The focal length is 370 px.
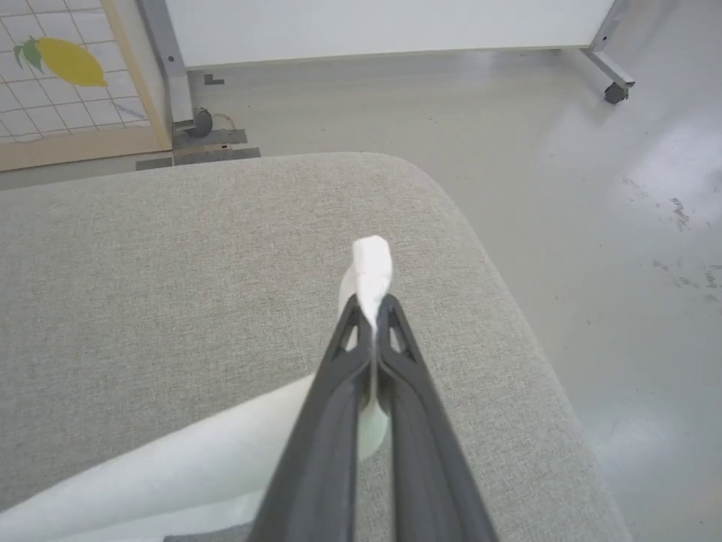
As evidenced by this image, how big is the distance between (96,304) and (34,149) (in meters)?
0.728

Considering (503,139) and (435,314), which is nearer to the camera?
(435,314)

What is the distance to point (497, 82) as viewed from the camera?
3.468ft

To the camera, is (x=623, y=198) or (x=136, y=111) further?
(x=623, y=198)

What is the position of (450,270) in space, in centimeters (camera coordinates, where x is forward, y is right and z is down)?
(27.4, 6.6, 0.0)

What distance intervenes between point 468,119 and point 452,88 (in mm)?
135

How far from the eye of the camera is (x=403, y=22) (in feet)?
2.846

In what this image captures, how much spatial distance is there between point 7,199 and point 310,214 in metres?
0.222

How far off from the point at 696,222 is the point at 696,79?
0.715m

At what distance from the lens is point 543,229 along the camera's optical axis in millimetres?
783

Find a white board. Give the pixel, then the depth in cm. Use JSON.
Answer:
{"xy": [374, 31], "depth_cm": 86.4}

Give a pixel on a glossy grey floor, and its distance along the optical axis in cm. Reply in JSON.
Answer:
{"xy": [631, 226], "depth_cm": 80.9}

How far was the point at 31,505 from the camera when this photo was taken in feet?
0.491

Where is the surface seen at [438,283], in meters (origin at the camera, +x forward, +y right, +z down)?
(0.264, 0.056, 0.009)

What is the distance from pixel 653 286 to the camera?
73.2 centimetres

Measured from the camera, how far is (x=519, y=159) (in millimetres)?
889

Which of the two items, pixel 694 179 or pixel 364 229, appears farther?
pixel 694 179

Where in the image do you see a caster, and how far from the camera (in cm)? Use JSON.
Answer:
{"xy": [614, 92], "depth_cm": 103.6}

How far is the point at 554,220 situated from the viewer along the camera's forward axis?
0.797 metres

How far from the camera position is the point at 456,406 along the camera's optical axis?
0.212 m
